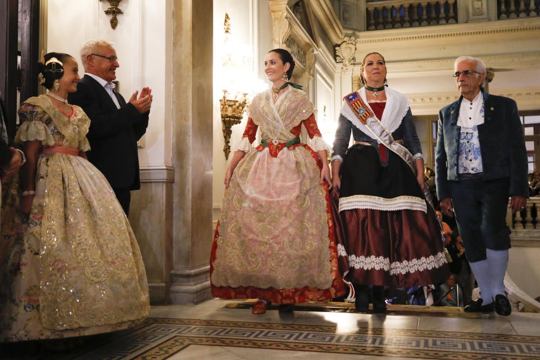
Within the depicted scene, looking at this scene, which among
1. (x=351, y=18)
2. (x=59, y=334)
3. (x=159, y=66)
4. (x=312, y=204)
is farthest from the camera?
(x=351, y=18)

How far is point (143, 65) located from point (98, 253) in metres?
1.79

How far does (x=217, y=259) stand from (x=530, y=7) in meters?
10.2

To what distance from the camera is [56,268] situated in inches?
90.7

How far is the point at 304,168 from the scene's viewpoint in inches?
128

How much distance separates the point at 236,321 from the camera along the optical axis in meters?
3.02

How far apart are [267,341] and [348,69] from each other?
939cm

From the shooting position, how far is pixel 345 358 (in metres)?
2.24

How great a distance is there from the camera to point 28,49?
11.1 feet

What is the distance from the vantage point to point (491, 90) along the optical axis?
42.4 feet

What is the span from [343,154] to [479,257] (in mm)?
1012

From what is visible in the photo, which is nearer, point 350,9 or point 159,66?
point 159,66

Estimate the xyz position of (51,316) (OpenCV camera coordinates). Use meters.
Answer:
(-0.90, 0.56, 2.26)

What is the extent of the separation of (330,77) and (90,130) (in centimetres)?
833

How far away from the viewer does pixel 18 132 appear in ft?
8.20

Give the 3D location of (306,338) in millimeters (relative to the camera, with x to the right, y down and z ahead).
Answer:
(177, 758, 2615)

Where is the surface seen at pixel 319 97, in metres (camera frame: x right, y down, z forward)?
(0.87, -1.43, 9.49)

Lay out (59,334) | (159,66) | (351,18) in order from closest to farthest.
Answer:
1. (59,334)
2. (159,66)
3. (351,18)

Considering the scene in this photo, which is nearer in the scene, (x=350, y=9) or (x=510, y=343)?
(x=510, y=343)

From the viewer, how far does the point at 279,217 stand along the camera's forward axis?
125 inches

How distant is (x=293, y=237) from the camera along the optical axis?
3.14m

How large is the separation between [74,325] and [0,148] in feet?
2.58

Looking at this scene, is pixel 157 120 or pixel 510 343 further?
pixel 157 120
